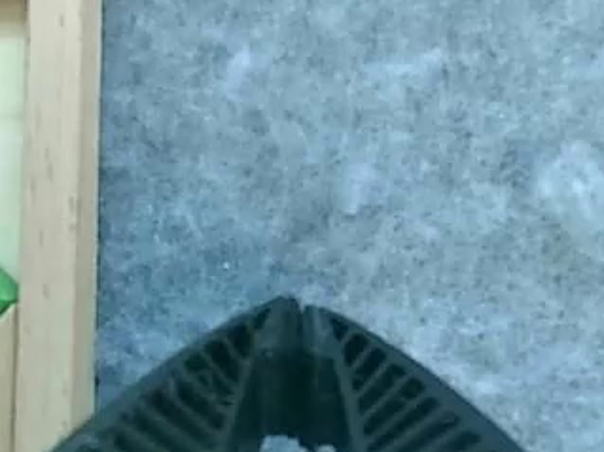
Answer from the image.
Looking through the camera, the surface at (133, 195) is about 14.5 centimetres away.
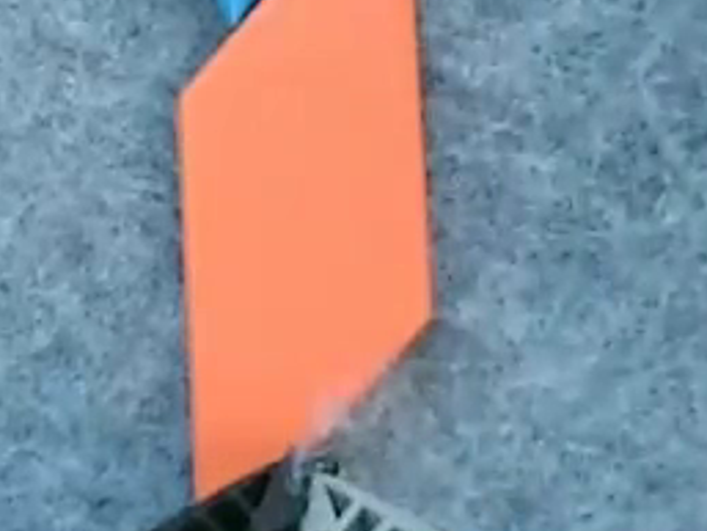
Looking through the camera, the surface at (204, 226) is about 12.6 centimetres away.
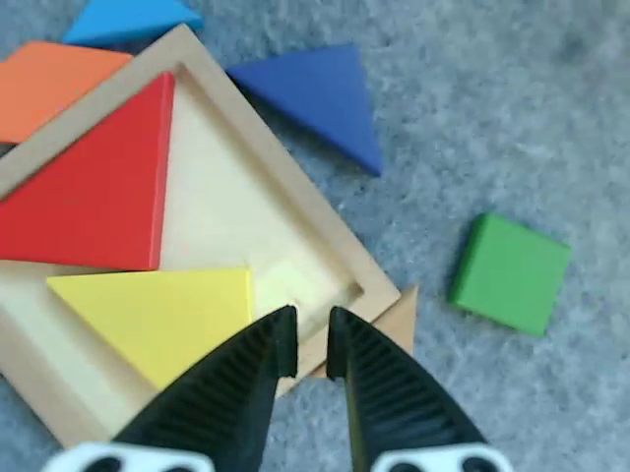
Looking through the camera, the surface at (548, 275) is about 16.0 centimetres away.
